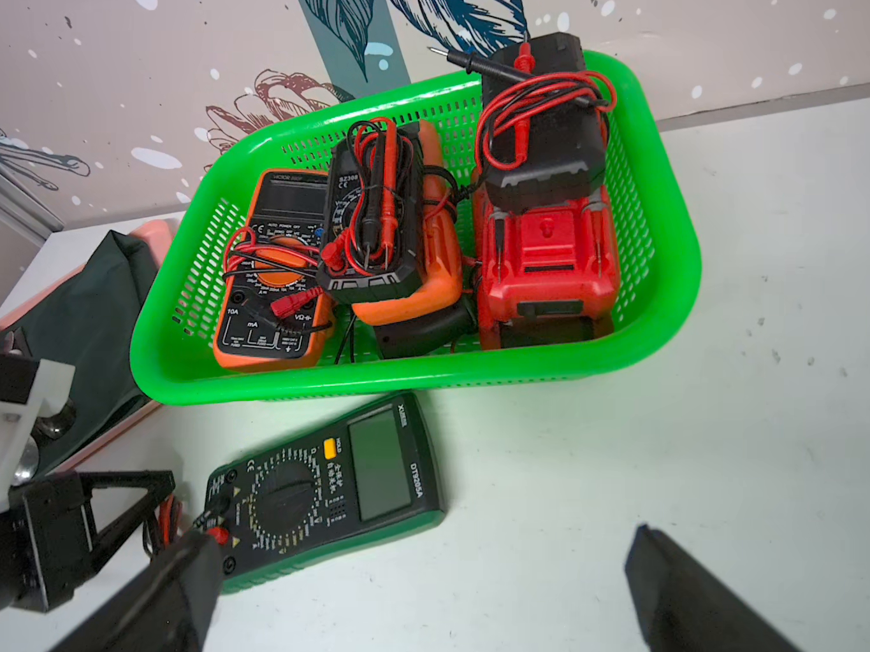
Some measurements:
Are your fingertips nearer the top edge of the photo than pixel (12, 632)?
yes
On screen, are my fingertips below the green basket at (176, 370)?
yes
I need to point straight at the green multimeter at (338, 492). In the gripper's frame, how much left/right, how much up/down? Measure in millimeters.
left 56 millimeters, then down 144 millimeters
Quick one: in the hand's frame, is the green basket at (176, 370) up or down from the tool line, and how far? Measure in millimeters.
down 88 millimeters
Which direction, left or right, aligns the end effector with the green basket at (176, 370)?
left
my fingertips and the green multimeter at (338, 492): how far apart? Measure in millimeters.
around 210 millimeters
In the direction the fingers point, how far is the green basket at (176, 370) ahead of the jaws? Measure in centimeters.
around 19.3 centimeters
